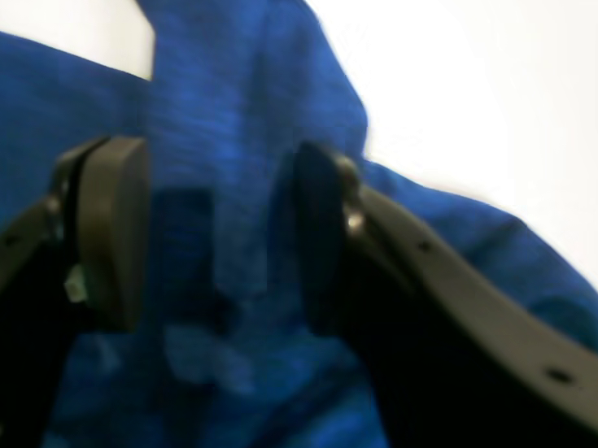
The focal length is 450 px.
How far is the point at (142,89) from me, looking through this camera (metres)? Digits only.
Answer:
0.121
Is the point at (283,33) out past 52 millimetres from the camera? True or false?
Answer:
True
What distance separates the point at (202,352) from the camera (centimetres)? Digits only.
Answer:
12.2
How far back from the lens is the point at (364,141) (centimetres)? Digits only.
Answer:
13.2
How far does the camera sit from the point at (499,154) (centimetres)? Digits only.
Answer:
15.0
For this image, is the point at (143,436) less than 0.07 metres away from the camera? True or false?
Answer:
False
